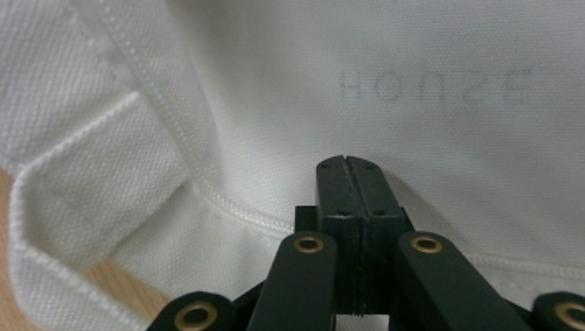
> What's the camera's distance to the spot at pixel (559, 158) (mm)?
About 100 mm
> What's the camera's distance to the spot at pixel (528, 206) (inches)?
About 4.2 in
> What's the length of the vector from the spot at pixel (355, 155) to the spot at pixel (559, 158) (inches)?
About 2.4 in
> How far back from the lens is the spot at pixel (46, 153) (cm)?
About 7.6 cm
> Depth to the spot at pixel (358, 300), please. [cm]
About 7.9 cm
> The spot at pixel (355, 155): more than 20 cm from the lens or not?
No
